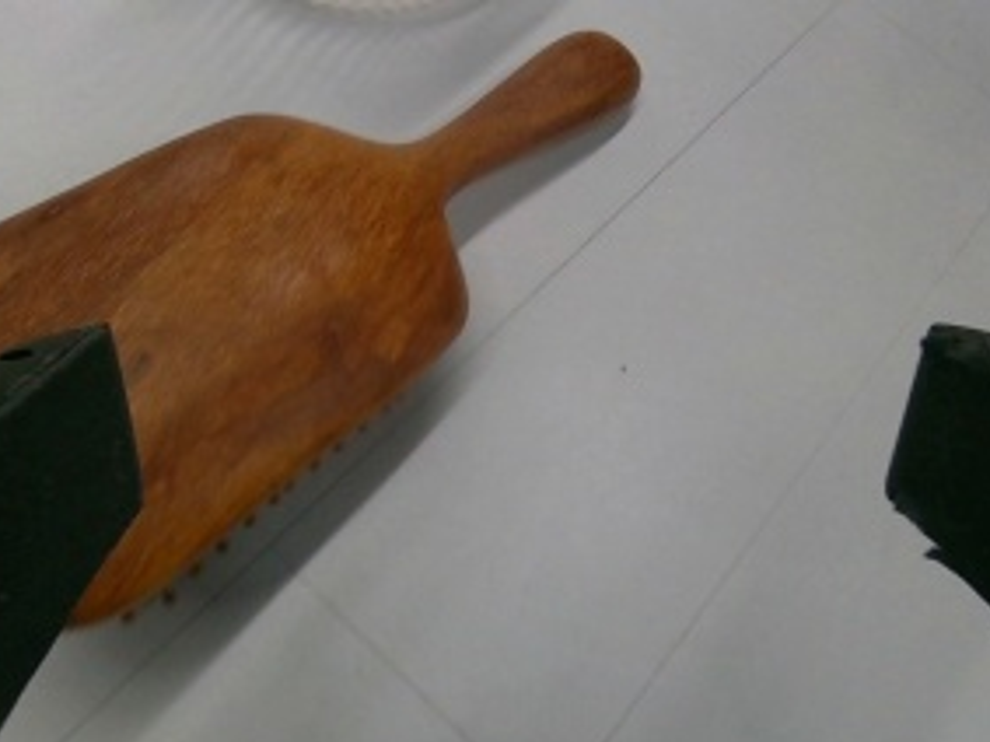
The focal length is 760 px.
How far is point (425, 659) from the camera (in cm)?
18.4
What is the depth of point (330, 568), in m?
0.188
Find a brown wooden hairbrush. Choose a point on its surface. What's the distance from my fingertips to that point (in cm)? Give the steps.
Where the fingertips would meet: at (499, 387), depth ≈ 10.8 cm
Brown wooden hairbrush: at (250, 250), depth ≈ 16.2 cm
Ahead = object depth - fingertip depth = 16.2 - 10.8 = 5.4 cm
Right of the fingertips ≈ -5.1 cm
Down from the fingertips ≈ -3.2 cm
Total distance = sqrt(ahead^2 + right^2 + down^2) = sqrt(5.4^2 + (-5.1)^2 + (-3.2)^2) = 8.1 cm
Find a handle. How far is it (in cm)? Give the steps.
Position in the image: (575, 82)
Opposite edges: (510, 79), (544, 140)
Size in the image = sqrt((544 - 510)^2 + (140 - 79)^2) = 70 px
Actual size ≈ 2.2 cm
Depth = focal length * actual size / size in the image = 760 * 2.2 / 70 = 23.9 cm
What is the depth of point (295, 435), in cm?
15.6
